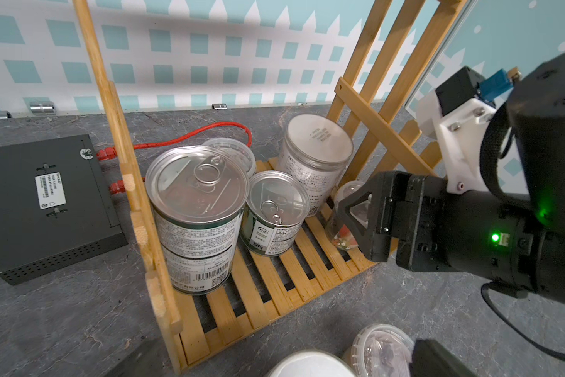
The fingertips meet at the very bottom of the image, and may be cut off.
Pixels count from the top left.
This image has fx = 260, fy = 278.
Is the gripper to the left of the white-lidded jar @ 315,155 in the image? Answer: Yep.
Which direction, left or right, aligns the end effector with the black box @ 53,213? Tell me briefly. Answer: Left.
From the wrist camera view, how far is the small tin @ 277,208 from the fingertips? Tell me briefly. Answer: Close to 19.4 centimeters.
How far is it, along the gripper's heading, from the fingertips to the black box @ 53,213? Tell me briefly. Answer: Roughly 17.5 centimeters ahead of the tips.
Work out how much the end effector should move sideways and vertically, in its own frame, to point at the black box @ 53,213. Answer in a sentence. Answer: To center the black box @ 53,213 on the tool axis, the gripper moves 24.0 centimeters left and 3.6 centimeters down.
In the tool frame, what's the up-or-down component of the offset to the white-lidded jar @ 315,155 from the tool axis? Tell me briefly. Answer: Roughly 0.9 centimeters up.
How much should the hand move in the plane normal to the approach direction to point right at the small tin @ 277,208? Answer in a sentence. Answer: The gripper should go 0.8 centimeters left and 3.8 centimeters down.
